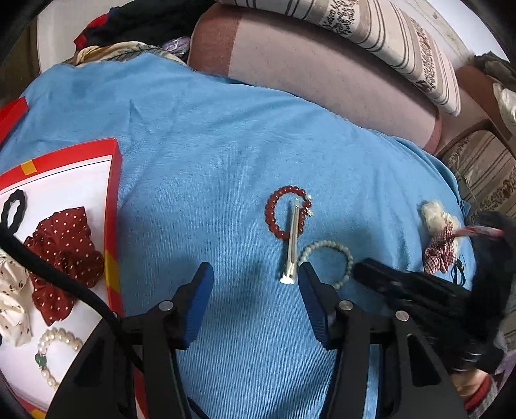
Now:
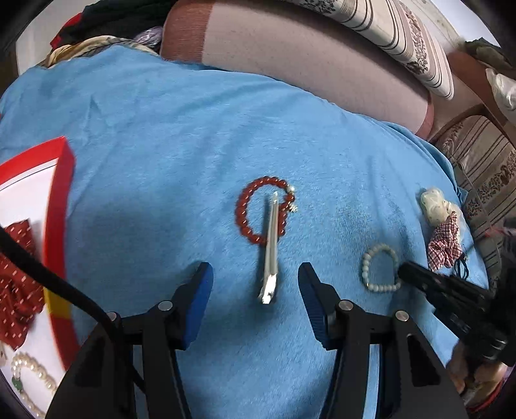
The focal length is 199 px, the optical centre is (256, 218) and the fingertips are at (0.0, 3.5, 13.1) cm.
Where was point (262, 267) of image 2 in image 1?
[285, 257]
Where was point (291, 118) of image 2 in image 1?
[309, 134]
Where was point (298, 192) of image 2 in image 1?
[313, 199]
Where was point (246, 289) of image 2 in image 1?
[271, 273]
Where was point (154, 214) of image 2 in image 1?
[200, 210]
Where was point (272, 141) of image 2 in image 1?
[294, 155]
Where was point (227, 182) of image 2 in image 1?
[258, 189]
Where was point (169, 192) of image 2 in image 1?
[212, 194]
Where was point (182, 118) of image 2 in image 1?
[217, 130]
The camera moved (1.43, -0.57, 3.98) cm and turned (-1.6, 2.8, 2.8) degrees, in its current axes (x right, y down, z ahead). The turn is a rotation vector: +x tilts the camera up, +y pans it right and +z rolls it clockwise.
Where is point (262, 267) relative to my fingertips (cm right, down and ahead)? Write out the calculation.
Same point in image 1: (285, 257)
Lens distortion: small
Corrected for the turn = (285, 257) rotated by (1.6, -2.8, -2.8) degrees = (277, 250)
Shift in y = 250 - 267 = -17 px
Pixels from centre = 250 - 218 = 32 px
Depth = (focal length * move down - pixels from centre * move ahead) / shift = (199 * (-0.57) - 32 * 3.98) / (-17) = (-113.43 - 127.36) / (-17) = -240.79 / (-17) = 14.2 cm
Right of the camera = (x - centre x) * depth / focal length = (262 - 256) * 14.2 / 199 = 0.4 cm
Down from the camera = (y - centre y) * depth / focal length = (267 - 218) * 14.2 / 199 = 3.5 cm
From the fingertips = (right, down, depth) - fingertips = (0.4, 3.5, 14.2) - (0.0, 3.5, 13.1) = (0.4, 0.0, 1.1) cm
Would closing now pinch that exact spot? maybe
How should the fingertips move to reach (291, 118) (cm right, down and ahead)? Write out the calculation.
Same point in image 1: (309, 134)
Lens distortion: too large to triangulate
Estimated depth ≈ 24.4 cm
Right of the camera ≈ 4.8 cm
Down from the camera ≈ -13.7 cm
From the fingertips = (right, down, depth) - fingertips = (4.8, -13.7, 24.4) - (0.0, 3.5, 13.1) = (4.8, -17.2, 11.3) cm
Would closing now pinch that exact spot? no
